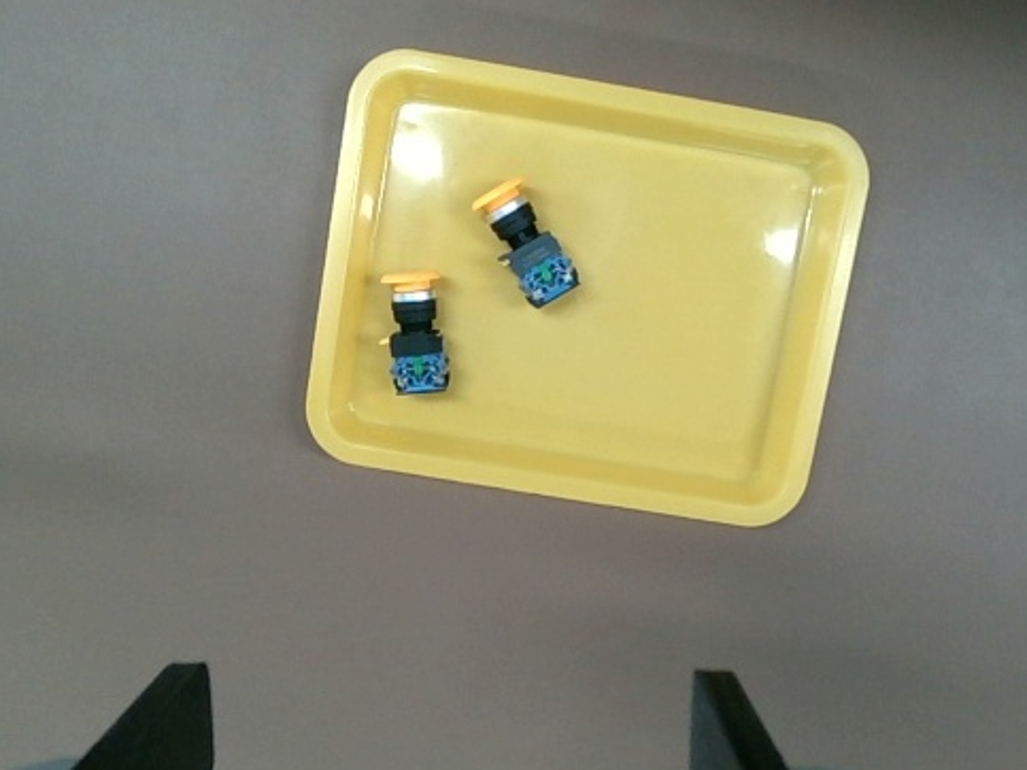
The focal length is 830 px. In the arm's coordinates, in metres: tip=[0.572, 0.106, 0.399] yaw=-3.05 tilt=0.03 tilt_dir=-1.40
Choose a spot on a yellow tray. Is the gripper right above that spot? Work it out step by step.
Yellow tray: pixel (662, 390)
Where the gripper would land: (493, 424)
Error right in the picture ≈ 0.115 m
Error up in the picture ≈ 0.022 m
Picture right, in the arm's axes = (cos(yaw), sin(yaw)) = (cos(-3.05), sin(-3.05)) = (-0.996, -0.091)
Picture up, in the arm's axes = (-sin(yaw), cos(yaw)) = (0.091, -0.996)
Move = error right · picture right + error up · picture up = 0.115 · (-0.996, -0.091) + 0.022 · (0.091, -0.996) = (-0.113, -0.032) m
New position = tip + move = (0.572, 0.106) + (-0.113, -0.032) = (0.459, 0.074) m
Length of the move = √((-0.113)² + (-0.032)²) = 0.117 m
Lined up (within 0.02 m)? 0.117 ≥ 0.02, so no
